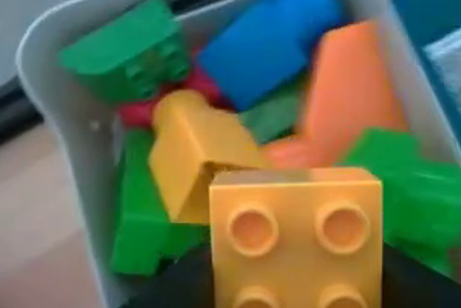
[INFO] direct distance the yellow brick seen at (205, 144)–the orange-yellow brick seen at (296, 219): 0.094 m
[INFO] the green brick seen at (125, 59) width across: 0.044 m
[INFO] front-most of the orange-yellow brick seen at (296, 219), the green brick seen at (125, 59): The orange-yellow brick
